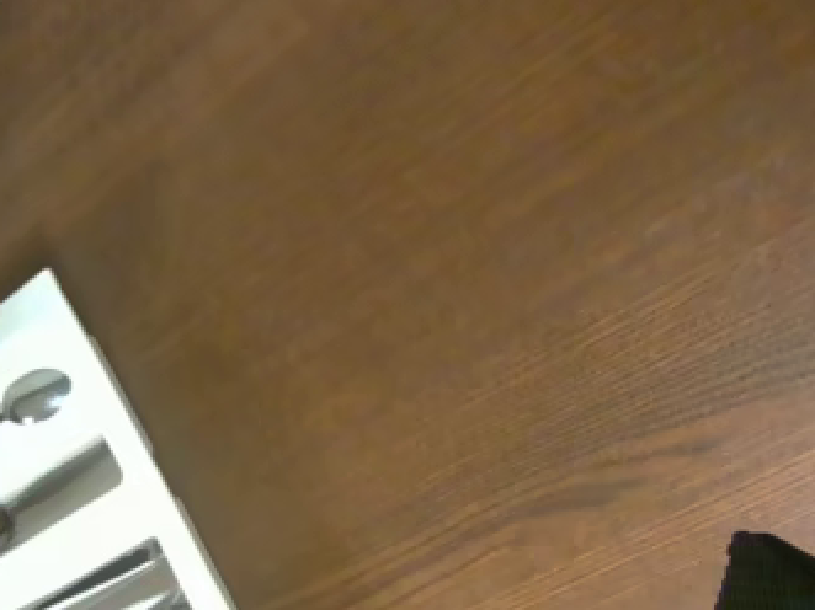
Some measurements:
What is the depth gap between the gripper fingertips and the spoon near 33,394, along the approach direction only?
32.1 cm
I'm aiming for the spoon near 33,394: left or right from here?
Left
